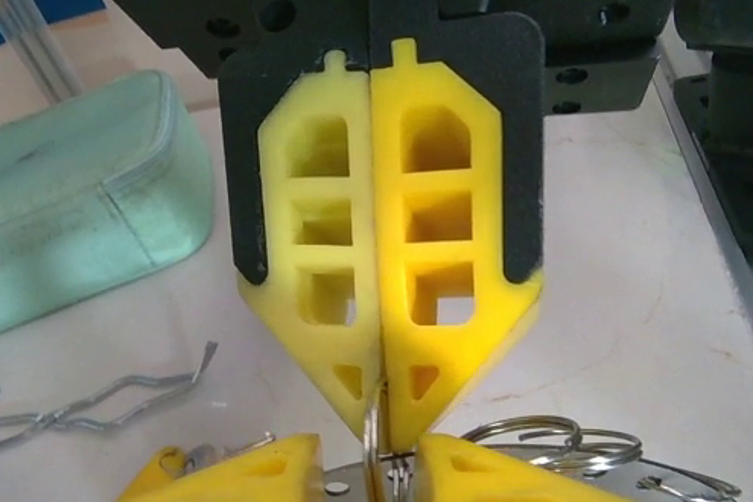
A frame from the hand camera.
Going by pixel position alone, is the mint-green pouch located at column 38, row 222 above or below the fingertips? Above.
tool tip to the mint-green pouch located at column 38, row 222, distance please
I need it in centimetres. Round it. 42 centimeters.
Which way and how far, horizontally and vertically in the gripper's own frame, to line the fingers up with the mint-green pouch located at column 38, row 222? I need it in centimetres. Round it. Left by 24 centimeters, down by 10 centimeters.
